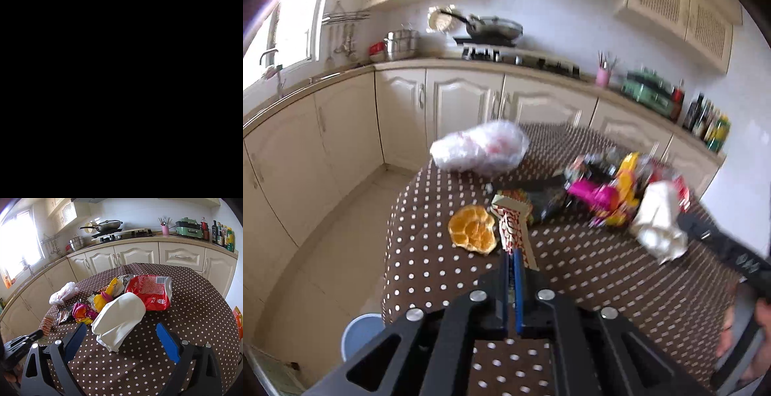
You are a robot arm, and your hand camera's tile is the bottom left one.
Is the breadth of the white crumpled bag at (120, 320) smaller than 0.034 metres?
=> No
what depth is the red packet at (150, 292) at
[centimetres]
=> 18.0
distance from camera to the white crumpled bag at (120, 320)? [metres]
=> 0.133
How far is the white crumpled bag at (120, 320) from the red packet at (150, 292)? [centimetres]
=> 8.6
